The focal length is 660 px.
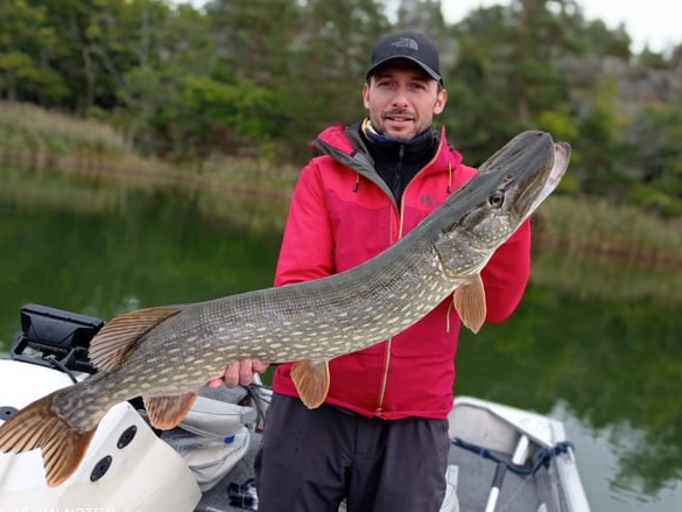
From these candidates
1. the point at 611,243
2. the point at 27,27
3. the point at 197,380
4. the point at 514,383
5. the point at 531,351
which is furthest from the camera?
the point at 27,27

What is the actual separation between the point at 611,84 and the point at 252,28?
16.4 meters

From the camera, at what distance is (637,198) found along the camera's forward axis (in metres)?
22.6

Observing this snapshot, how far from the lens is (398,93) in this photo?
2.13 metres

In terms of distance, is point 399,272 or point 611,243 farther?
point 611,243

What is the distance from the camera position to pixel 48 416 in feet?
6.19

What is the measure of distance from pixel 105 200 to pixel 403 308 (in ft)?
49.6

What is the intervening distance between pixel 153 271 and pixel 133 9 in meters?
24.2

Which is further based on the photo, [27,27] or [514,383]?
[27,27]

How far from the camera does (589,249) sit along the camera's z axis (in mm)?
18793

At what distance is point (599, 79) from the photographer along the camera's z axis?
26.4m

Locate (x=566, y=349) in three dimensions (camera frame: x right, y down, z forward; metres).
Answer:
(3.01, 1.25, 8.74)

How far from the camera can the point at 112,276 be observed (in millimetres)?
8798

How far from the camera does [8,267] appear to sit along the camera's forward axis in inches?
332

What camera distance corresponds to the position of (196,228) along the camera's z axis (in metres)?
14.0

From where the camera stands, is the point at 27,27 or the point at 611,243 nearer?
the point at 611,243

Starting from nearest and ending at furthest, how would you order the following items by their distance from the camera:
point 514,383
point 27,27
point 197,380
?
1. point 197,380
2. point 514,383
3. point 27,27

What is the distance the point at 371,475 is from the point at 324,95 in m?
25.8

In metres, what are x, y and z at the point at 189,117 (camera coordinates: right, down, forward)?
(-6.46, -5.92, 28.36)

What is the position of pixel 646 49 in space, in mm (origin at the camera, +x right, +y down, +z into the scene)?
(19489, -13166, 41557)

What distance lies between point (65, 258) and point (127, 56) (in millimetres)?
24789

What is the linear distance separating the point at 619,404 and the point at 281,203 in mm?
15188

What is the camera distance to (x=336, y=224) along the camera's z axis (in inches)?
83.7
